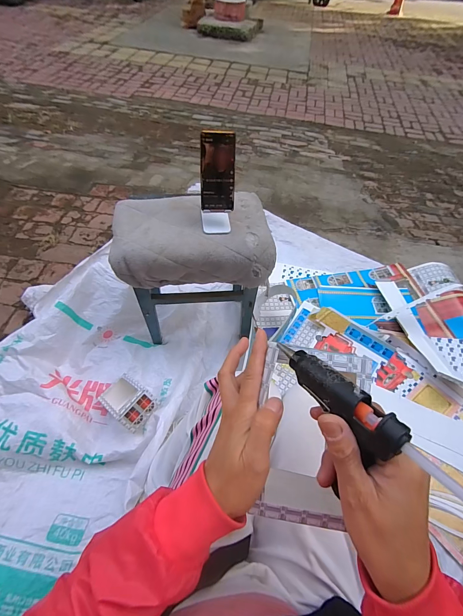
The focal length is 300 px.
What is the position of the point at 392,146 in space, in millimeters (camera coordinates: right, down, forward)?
(1209, -1212, 2266)

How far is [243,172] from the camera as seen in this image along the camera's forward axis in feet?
5.60

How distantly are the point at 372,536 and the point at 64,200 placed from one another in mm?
1607

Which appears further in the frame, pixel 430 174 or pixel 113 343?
pixel 430 174

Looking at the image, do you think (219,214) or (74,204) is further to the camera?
(74,204)

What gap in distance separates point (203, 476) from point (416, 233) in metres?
1.53

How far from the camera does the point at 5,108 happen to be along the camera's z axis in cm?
191.8

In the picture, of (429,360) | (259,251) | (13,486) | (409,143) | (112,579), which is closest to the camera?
(112,579)

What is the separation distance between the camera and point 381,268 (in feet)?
3.98

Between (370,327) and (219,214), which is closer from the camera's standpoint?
(219,214)

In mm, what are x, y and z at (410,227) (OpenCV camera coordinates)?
(861, -386, 1453)

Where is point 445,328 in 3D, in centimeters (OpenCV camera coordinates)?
(73.4, 7.2, 103.9)

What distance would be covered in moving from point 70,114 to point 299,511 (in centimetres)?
255.1

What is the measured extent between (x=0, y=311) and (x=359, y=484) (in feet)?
4.16

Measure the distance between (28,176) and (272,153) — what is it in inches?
54.95

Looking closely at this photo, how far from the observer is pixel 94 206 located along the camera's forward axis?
4.552 ft

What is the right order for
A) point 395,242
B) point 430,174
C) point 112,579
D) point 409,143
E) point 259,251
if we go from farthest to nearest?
point 409,143
point 430,174
point 395,242
point 259,251
point 112,579

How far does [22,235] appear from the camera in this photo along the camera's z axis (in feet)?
4.16

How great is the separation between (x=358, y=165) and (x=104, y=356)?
1943 millimetres

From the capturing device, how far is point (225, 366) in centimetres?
32.7

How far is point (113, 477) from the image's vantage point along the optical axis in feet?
2.64

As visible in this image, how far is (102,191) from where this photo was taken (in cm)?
144.5

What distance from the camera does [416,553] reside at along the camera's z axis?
20.1cm
